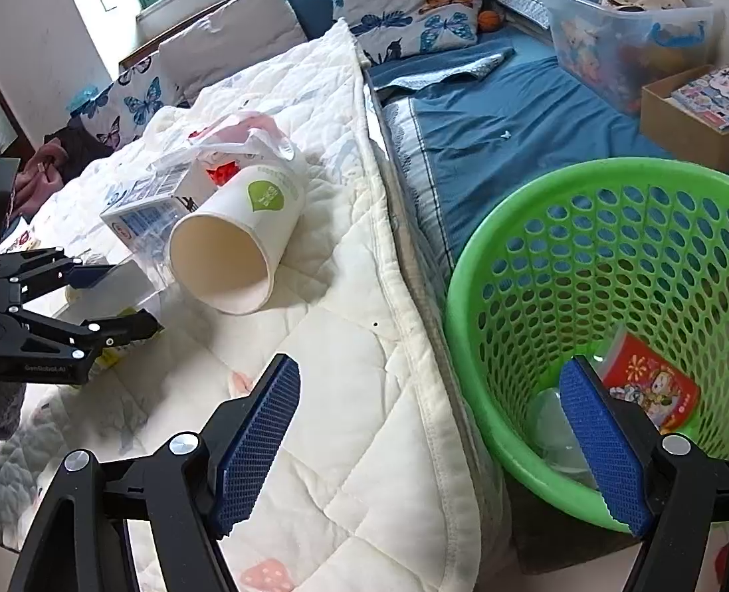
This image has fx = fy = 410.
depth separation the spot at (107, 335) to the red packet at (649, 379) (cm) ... 9
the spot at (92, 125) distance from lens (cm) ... 153
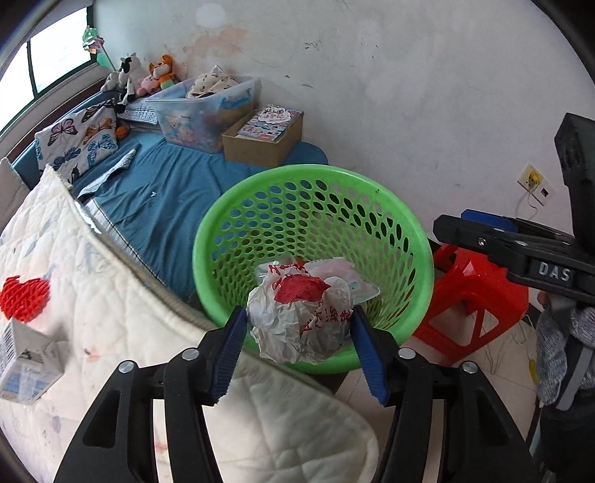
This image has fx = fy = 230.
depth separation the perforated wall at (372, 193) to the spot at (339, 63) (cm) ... 25
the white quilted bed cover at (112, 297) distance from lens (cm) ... 15
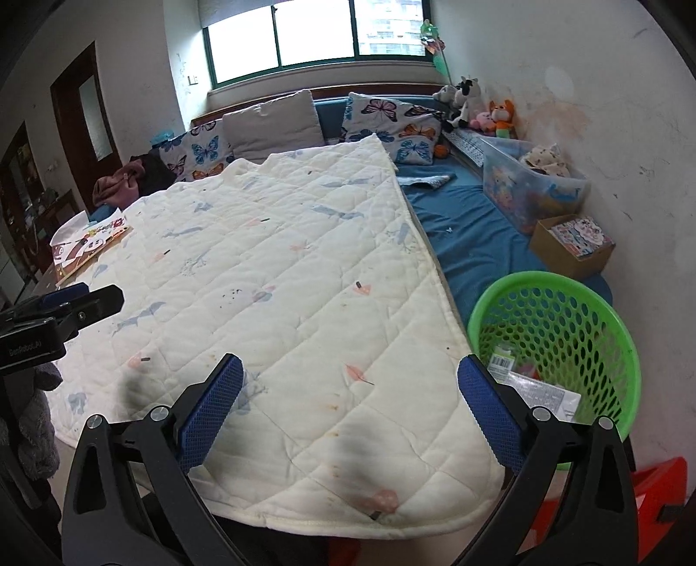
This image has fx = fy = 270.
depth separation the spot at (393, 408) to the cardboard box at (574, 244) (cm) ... 45
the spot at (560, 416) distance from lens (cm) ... 21
